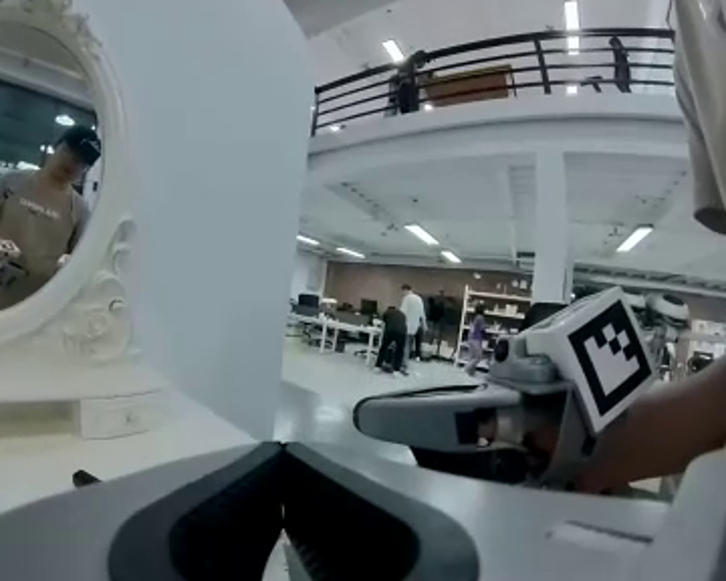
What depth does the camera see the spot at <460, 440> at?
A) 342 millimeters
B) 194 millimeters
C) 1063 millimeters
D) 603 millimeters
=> B)
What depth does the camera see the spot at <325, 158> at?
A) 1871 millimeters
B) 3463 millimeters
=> B)
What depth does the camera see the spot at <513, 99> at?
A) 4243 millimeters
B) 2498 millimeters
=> B)
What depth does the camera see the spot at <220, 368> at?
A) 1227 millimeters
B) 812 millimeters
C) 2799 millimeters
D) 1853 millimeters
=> B)
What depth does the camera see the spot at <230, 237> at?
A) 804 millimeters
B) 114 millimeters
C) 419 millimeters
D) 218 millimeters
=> A)
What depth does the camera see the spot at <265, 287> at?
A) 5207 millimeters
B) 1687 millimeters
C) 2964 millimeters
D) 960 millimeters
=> D)
